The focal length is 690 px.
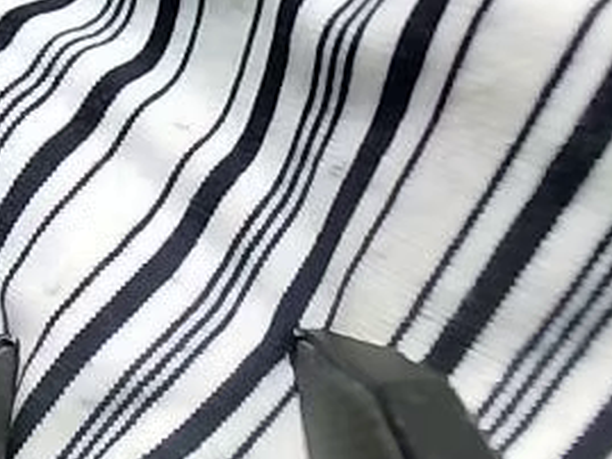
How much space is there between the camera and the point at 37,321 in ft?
0.337

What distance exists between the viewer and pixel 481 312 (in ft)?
0.319

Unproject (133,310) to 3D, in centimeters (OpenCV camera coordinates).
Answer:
(-2.6, 1.2, 10.0)

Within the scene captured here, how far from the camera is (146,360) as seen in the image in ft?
0.316

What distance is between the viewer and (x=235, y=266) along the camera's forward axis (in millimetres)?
107

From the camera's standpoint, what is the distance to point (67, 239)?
0.107m

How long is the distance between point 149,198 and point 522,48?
0.055 meters

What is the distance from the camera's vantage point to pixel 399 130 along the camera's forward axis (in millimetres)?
104

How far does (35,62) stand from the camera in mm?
121

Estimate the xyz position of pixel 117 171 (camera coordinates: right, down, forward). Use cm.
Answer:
(-3.1, -1.0, 11.2)

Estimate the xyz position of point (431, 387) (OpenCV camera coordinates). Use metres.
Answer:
(0.013, 0.016, 0.074)

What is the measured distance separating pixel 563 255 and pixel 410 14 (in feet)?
0.123

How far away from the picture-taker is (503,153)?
97 mm

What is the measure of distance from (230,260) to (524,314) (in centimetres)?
4.1

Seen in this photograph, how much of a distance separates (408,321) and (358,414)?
30 mm

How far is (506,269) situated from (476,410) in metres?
0.019

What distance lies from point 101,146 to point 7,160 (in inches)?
0.67

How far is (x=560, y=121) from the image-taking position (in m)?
0.094
